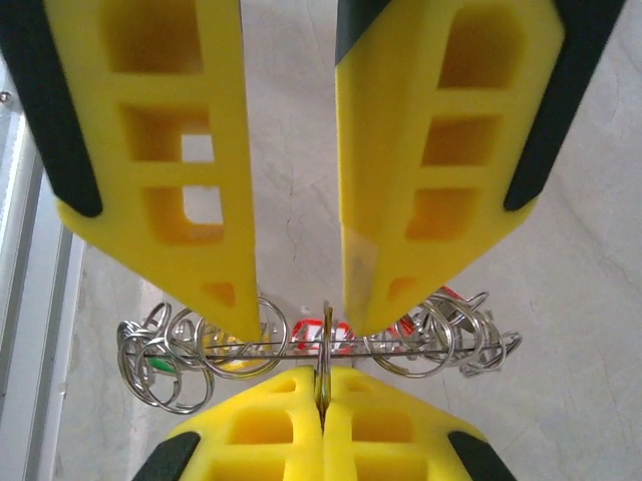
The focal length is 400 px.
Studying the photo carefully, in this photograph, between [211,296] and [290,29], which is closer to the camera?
[211,296]

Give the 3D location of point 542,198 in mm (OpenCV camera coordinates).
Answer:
(180, -34, 312)

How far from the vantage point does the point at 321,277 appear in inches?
11.43

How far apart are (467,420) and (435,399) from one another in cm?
2.6

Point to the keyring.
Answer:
(421, 353)

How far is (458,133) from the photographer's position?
0.060m

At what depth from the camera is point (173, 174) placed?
0.170 ft

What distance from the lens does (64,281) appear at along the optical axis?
28.2cm

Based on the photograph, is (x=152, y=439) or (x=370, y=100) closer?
(x=370, y=100)

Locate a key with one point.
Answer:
[327, 336]

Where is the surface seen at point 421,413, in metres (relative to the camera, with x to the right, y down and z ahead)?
(0.019, 0.030, 0.069)

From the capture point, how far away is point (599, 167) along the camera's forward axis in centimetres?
32.0

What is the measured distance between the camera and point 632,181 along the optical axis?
1.044 feet

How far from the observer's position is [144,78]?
4.5 cm

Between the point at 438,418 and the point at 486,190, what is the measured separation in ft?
0.129

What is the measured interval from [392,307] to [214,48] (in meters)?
0.050

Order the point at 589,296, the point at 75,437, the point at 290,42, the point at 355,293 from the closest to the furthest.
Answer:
the point at 355,293
the point at 75,437
the point at 589,296
the point at 290,42

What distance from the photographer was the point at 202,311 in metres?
0.066
